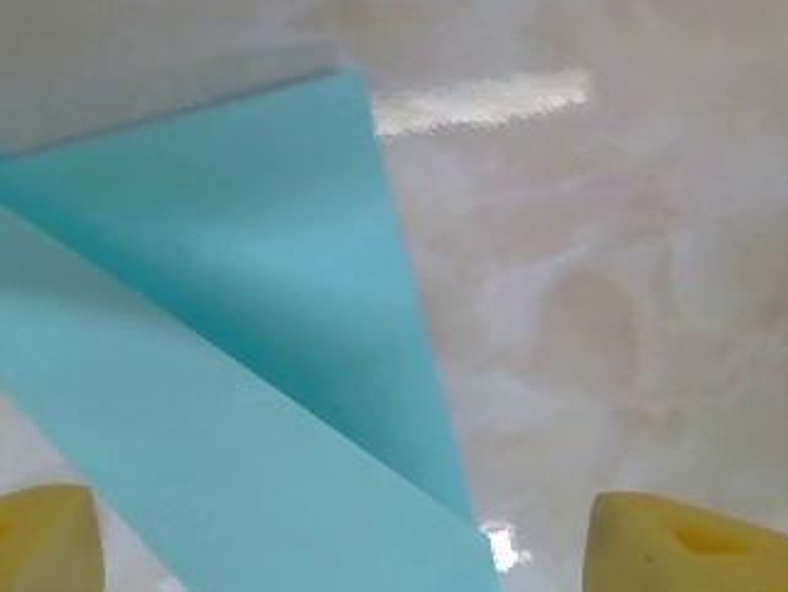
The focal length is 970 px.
left or right to line up w/ the plane at (234, 372)? left
Advance the TCP 0.09 metres along its approach direction: would it remain short of the plane at (234, 372)? no
